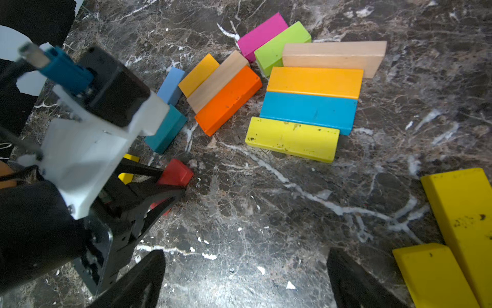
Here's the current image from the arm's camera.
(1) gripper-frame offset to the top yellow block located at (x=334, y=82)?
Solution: 8.8 centimetres right, 7.4 centimetres up, 12.2 centimetres forward
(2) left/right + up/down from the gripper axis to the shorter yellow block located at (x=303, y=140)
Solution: 5.7 centimetres right, 2.7 centimetres up
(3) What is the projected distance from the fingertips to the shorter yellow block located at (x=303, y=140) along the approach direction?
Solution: 9.6 centimetres
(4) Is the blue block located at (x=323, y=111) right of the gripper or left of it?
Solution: right
